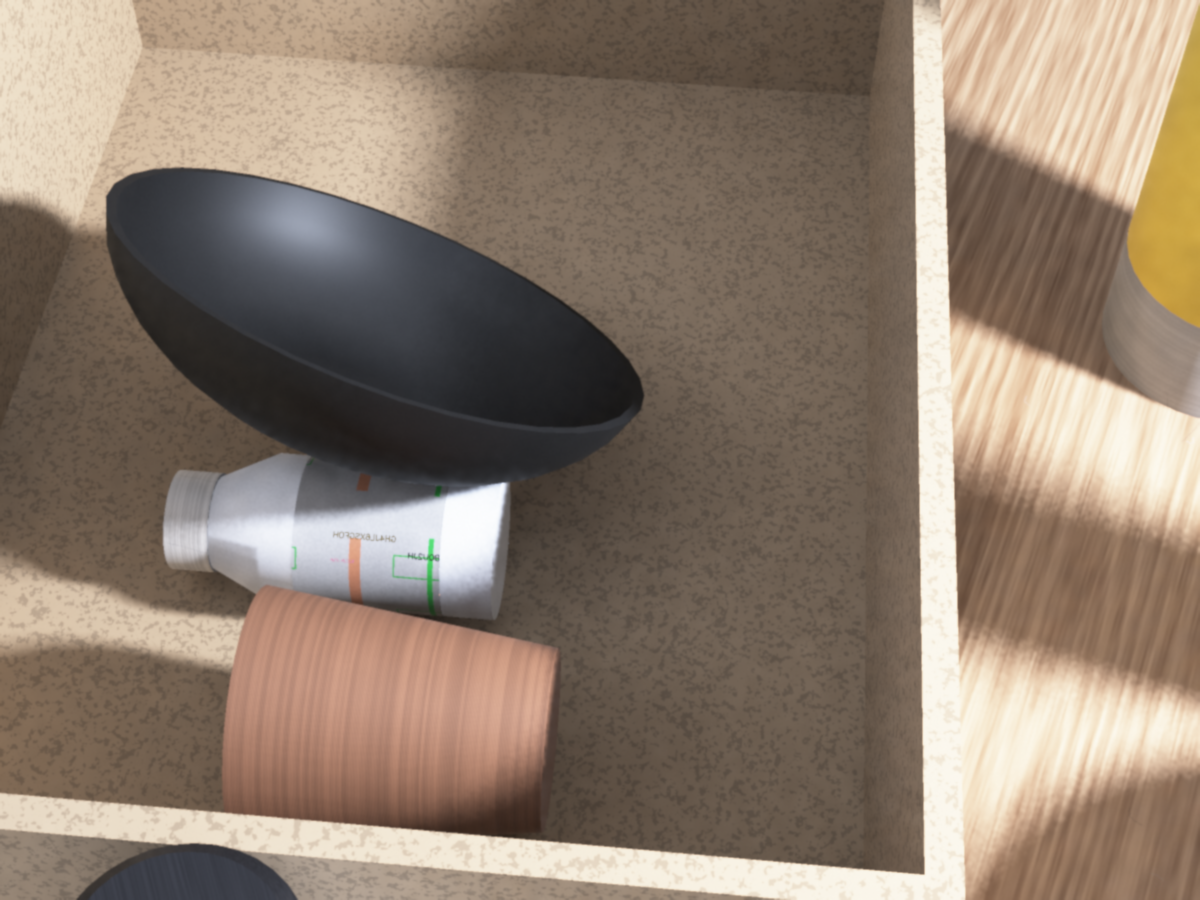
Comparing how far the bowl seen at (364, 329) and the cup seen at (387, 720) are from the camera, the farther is the bowl.
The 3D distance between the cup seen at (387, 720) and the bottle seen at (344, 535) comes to 80 millimeters.
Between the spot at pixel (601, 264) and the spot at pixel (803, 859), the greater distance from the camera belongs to the spot at pixel (601, 264).
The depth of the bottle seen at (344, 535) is 553 millimeters.
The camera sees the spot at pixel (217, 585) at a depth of 590 millimeters.
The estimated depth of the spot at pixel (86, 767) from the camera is 550 millimeters.
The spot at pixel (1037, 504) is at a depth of 616 millimeters.
